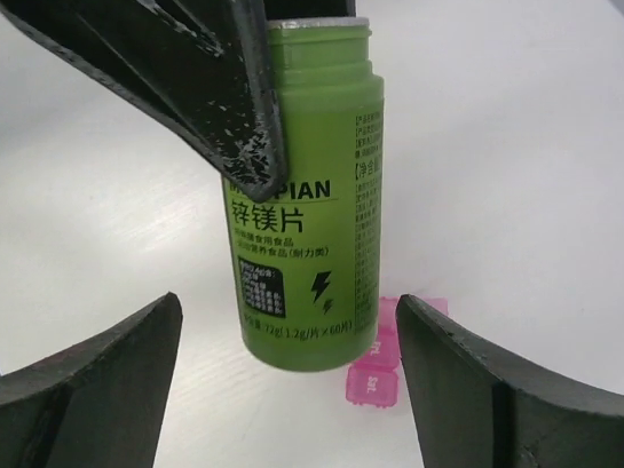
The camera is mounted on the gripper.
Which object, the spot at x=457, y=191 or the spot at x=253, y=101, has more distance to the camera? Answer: The spot at x=457, y=191.
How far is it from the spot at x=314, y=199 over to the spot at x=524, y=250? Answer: Approximately 34.5 cm.
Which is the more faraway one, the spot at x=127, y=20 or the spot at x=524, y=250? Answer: The spot at x=524, y=250.
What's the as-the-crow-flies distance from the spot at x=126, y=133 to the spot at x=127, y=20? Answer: Approximately 37.1 cm.
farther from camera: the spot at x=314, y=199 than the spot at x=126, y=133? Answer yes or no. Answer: No.
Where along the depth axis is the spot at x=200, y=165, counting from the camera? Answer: Approximately 43.1 cm.
